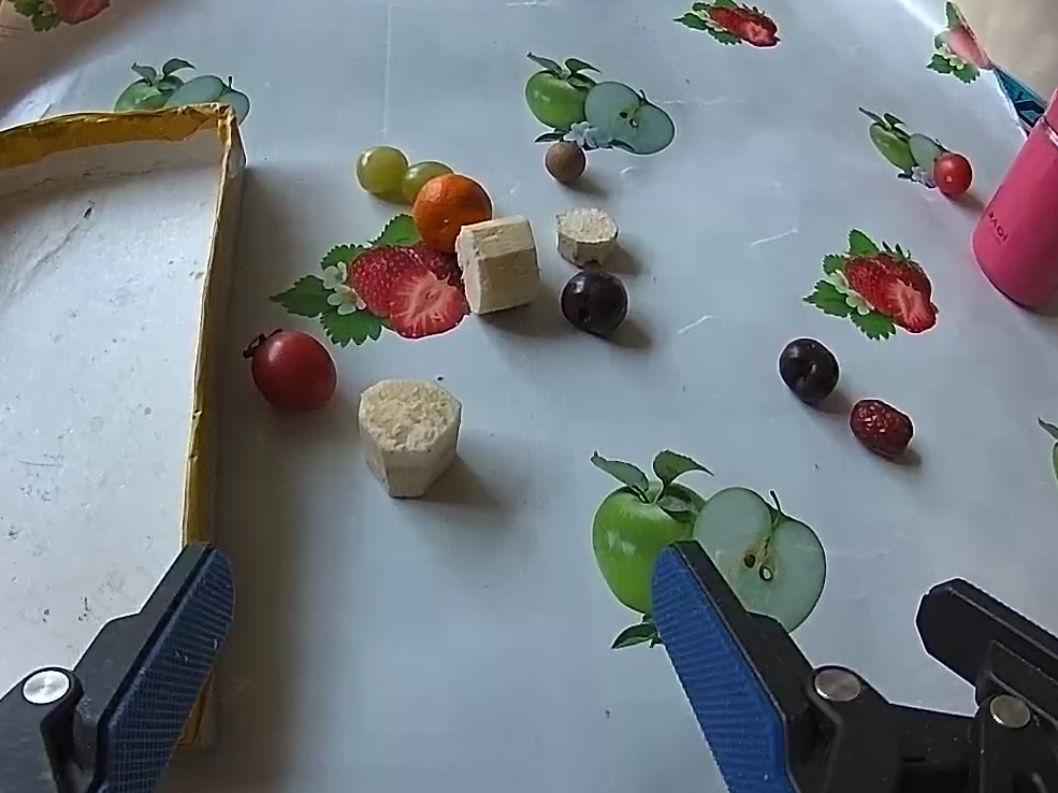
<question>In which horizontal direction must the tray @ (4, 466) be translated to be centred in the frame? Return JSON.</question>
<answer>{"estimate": "right"}</answer>
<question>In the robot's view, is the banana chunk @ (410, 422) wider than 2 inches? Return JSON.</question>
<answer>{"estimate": false}</answer>
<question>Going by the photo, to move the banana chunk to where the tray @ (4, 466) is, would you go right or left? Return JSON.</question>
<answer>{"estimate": "left"}</answer>
